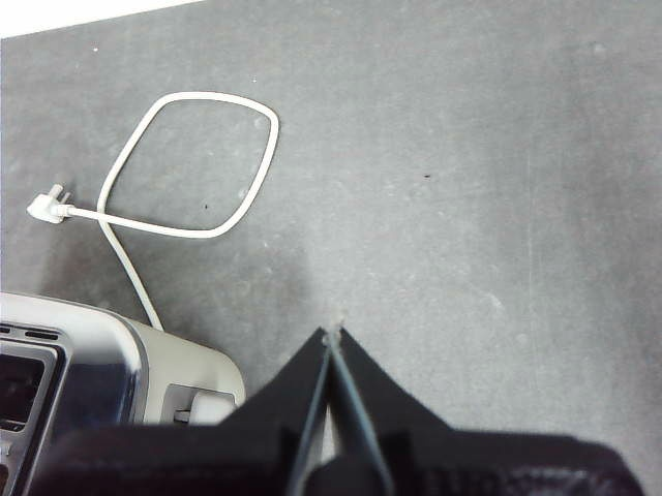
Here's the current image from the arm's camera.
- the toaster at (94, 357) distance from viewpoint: 0.25 m
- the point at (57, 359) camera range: 0.25 m
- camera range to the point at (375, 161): 0.46 m
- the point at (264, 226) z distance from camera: 0.46 m
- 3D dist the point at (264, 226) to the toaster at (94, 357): 0.23 m
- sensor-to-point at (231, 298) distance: 0.44 m
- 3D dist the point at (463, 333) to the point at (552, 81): 0.27 m
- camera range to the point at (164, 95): 0.53 m
